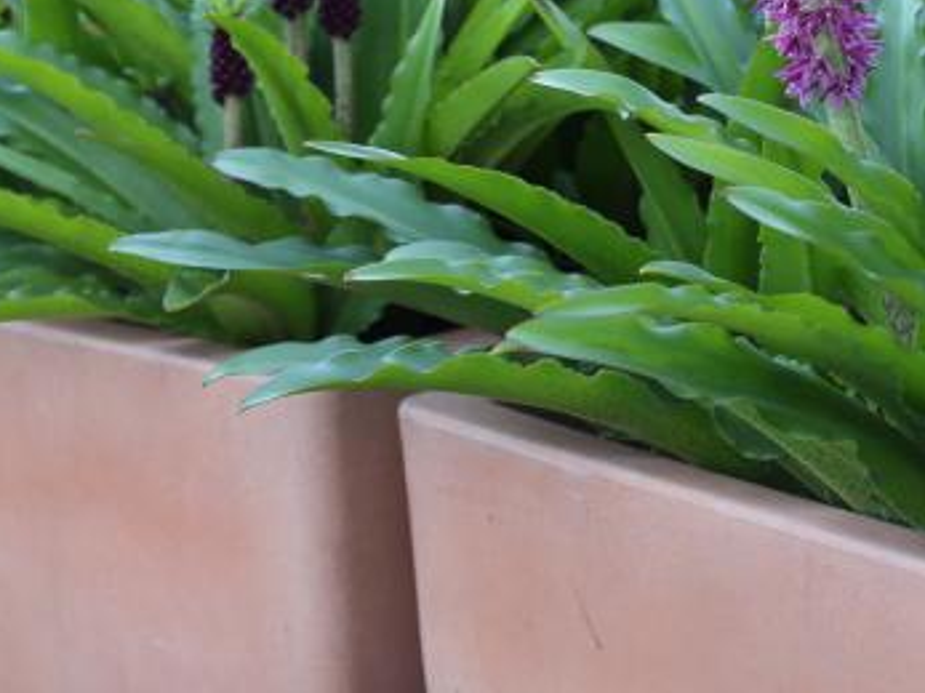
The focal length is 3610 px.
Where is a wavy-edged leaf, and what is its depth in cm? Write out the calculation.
Location: (491, 385)
Edge pixels: (225, 363), (763, 470)
Span in the image = sqrt((763 - 225)^2 + (470 - 363)^2) = 549 px
Real span: about 21.2 cm
Distance = focal length * real span / span in the image = 3610 * 21.2 / 549 = 139.4 cm
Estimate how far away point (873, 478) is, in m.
1.336
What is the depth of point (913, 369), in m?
1.305
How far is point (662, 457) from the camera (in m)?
1.412
